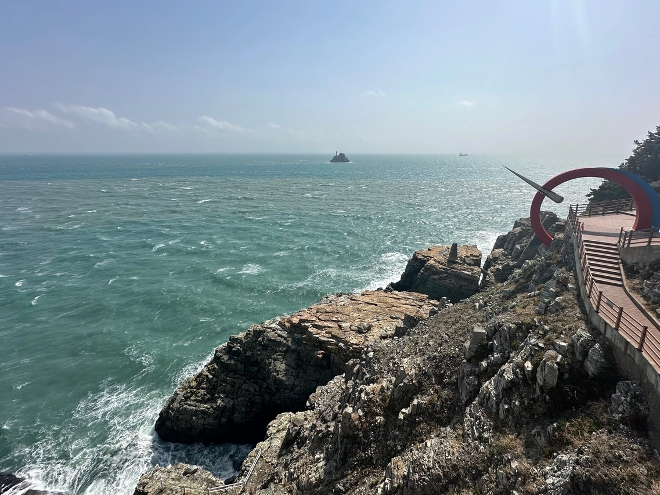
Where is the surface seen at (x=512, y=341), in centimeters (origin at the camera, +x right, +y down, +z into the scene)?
(711, 367, 1378)

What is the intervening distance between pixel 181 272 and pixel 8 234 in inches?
1658

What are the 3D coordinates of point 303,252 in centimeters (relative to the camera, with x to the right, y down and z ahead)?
(-413, 87, 5854)

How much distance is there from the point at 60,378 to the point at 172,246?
109 ft

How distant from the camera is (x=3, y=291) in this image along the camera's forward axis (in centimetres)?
4532

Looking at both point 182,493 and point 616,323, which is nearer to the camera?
point 616,323

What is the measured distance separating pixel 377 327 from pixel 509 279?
10724 mm

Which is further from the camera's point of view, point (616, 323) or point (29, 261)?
point (29, 261)

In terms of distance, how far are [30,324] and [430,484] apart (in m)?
43.3

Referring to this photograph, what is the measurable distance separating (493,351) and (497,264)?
2743cm

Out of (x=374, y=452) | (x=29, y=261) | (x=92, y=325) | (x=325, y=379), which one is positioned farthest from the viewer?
(x=29, y=261)

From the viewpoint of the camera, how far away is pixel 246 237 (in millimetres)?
67034

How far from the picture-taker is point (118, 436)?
25643 millimetres

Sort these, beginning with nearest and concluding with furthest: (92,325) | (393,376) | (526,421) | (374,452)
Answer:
(526,421), (374,452), (393,376), (92,325)

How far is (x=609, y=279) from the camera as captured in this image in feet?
54.3

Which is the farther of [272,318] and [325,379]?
[272,318]

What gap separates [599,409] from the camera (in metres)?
9.57

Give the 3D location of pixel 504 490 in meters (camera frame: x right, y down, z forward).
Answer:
(4.68, 6.53, 9.49)

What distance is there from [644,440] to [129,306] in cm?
4494

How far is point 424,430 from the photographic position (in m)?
13.1

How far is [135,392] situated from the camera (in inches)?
1155

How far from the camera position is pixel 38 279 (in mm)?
48536

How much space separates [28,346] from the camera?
34.8 metres
